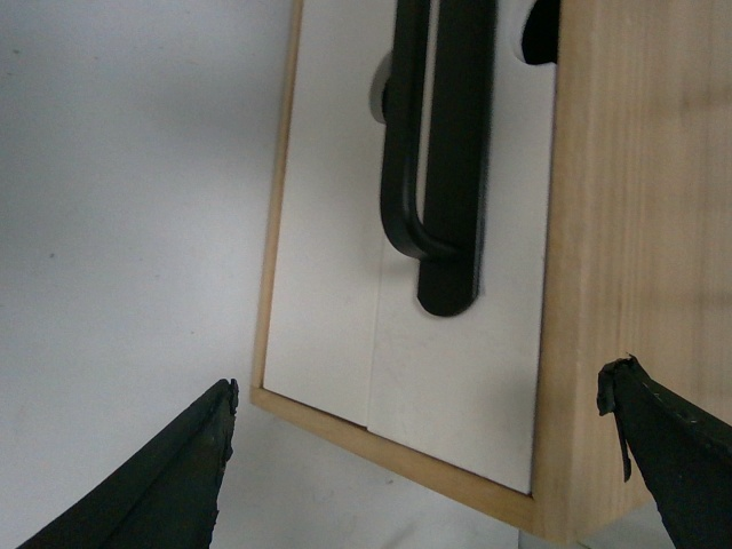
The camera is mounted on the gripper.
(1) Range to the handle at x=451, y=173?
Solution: 166 millimeters
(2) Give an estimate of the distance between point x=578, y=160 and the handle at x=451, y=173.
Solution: 42 millimeters
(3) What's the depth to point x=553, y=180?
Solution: 140 millimeters
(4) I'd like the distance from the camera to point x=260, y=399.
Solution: 286 millimeters
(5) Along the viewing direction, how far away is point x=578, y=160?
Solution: 148 millimeters
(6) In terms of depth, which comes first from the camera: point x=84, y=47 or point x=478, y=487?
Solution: point x=478, y=487
